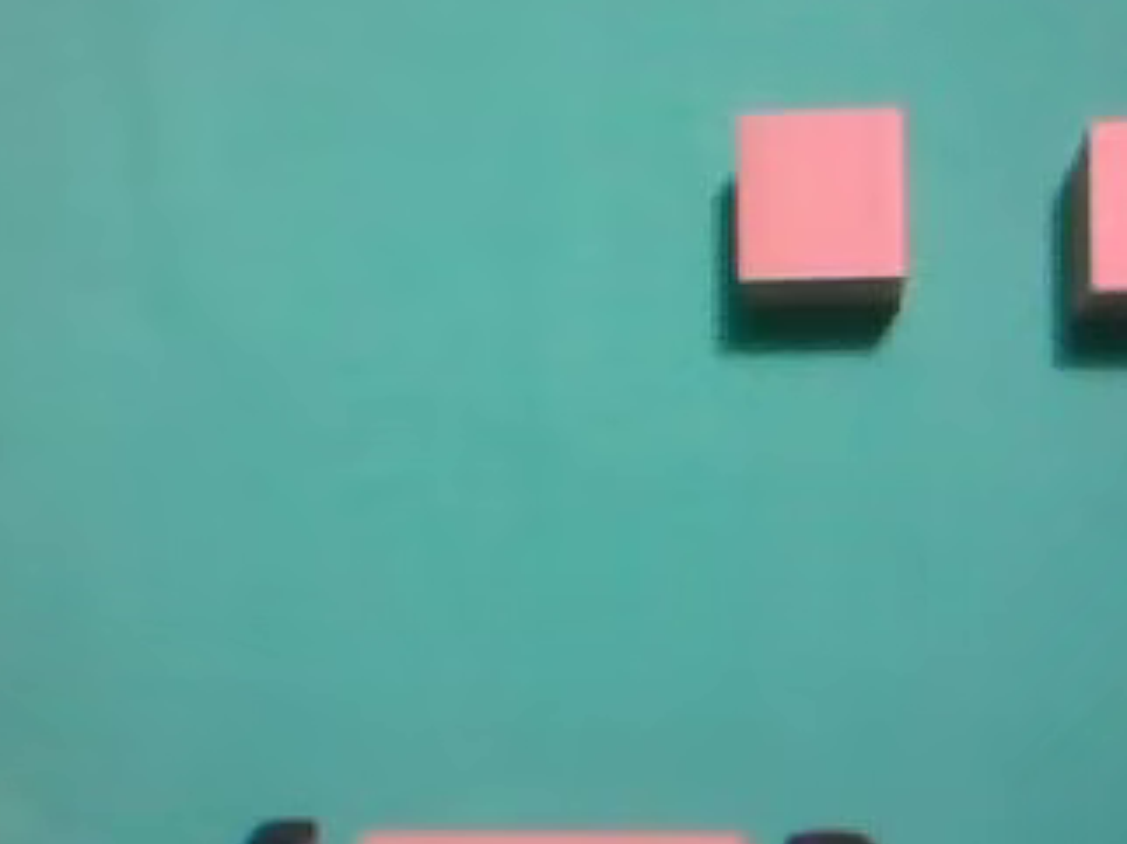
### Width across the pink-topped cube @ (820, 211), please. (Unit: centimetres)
2.9

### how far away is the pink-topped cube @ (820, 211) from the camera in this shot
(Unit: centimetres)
30.2

